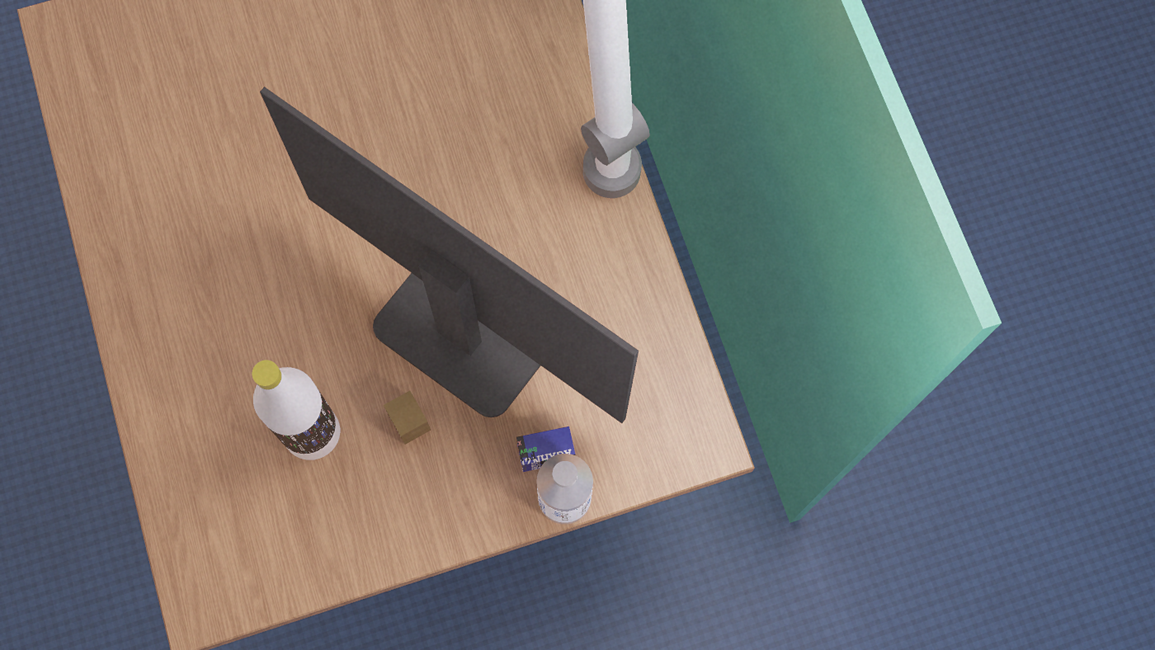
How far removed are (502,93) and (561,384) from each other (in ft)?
1.44

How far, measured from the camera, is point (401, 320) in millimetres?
1890

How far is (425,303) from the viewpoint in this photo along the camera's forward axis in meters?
1.90

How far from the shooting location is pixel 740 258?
2.31 metres

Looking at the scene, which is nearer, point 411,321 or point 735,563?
point 411,321

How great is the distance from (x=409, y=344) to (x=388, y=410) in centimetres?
11.1

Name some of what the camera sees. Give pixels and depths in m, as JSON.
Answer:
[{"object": "monitor", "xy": [456, 287], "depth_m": 1.620}, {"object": "bottle", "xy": [564, 488], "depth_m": 1.685}]

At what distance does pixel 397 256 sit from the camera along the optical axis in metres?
1.79

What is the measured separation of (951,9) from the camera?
2.88m

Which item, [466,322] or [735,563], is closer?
[466,322]

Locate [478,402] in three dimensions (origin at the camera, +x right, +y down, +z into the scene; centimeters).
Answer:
(-13.1, 10.2, 185.8)

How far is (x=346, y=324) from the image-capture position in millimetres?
1898

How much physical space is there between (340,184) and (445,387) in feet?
1.11

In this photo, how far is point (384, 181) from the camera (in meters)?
1.52

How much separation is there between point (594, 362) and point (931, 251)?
391mm

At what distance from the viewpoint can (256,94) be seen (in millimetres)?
1997

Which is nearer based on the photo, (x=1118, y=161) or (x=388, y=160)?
(x=388, y=160)

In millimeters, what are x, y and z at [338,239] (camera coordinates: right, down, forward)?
(-330, -118, 1934)
